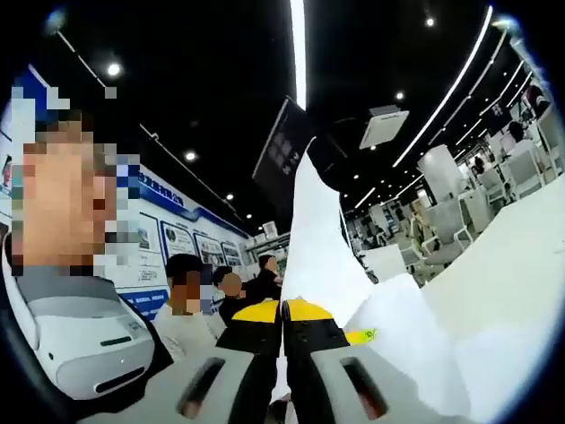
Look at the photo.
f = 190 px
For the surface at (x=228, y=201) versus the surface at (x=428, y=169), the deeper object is the surface at (x=428, y=169).
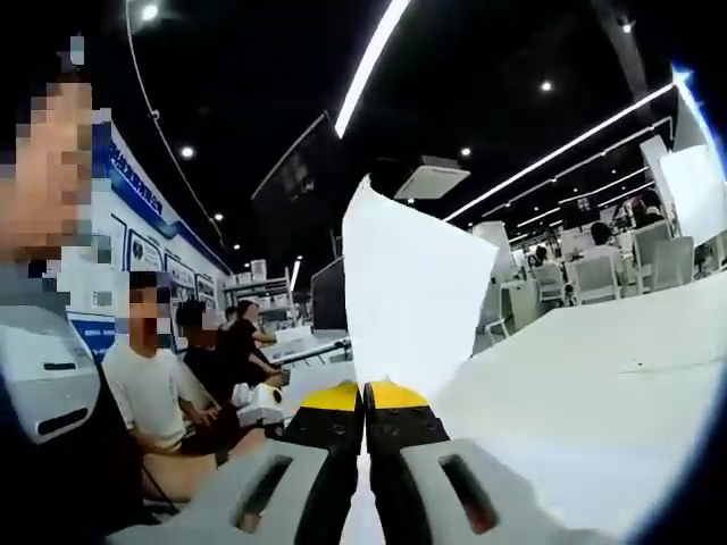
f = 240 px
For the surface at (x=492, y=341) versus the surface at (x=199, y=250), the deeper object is the surface at (x=199, y=250).
